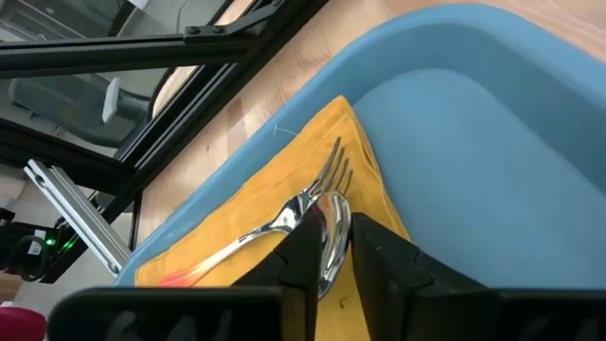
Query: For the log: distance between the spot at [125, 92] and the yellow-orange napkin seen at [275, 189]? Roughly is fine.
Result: Just about 1.61 metres.
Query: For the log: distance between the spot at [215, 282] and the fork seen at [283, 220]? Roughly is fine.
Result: Just about 0.07 metres.
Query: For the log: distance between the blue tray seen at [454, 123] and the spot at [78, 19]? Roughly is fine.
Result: Just about 5.54 metres.
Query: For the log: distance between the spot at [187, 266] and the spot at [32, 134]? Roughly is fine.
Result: Just about 0.22 metres.
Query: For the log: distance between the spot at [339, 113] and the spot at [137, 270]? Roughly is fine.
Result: Just about 0.21 metres.
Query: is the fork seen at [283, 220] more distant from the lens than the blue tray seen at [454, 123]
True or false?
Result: true
